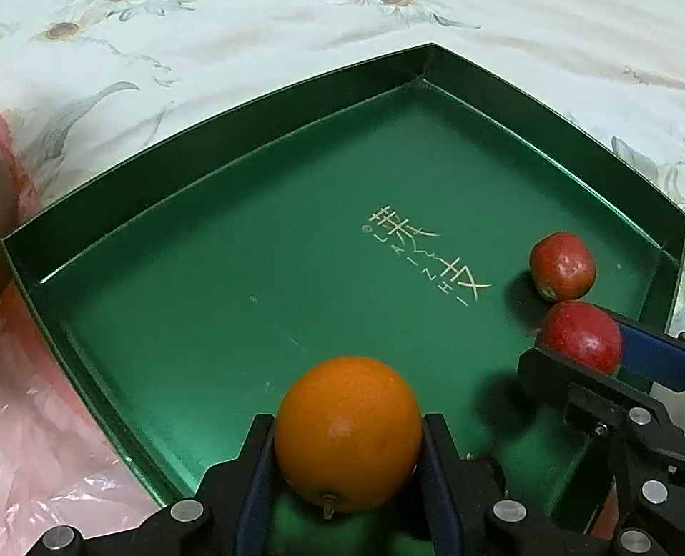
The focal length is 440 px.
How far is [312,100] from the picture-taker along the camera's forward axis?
0.774ft

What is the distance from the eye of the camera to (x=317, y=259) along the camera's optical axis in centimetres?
18.8

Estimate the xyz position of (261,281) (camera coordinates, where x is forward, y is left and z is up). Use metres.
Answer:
(0.177, 0.033, -0.001)

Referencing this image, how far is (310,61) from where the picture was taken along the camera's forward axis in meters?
0.286

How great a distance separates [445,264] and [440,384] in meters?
0.060

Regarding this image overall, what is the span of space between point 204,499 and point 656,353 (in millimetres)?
155

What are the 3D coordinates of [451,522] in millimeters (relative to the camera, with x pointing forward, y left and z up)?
(72, -21, -46)

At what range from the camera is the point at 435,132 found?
0.263 meters

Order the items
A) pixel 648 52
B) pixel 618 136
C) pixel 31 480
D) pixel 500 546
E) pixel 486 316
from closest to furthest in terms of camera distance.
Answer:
pixel 500 546 → pixel 31 480 → pixel 486 316 → pixel 618 136 → pixel 648 52

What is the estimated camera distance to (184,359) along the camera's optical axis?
152mm

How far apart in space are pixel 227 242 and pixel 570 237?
0.153 m

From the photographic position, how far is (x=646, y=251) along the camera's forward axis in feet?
0.766

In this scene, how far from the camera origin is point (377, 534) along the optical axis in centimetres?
12.2

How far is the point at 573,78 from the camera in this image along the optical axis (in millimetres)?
349

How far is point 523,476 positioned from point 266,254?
137 mm

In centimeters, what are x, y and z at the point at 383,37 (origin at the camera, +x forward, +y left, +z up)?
(32.8, -3.4, 20.3)

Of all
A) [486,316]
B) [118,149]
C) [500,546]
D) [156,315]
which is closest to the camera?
[500,546]

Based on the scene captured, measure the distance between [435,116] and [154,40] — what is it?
0.721ft

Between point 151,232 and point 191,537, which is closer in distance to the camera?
point 191,537

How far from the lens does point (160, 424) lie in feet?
0.443

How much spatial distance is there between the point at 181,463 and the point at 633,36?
597 mm

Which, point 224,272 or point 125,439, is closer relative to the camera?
point 125,439
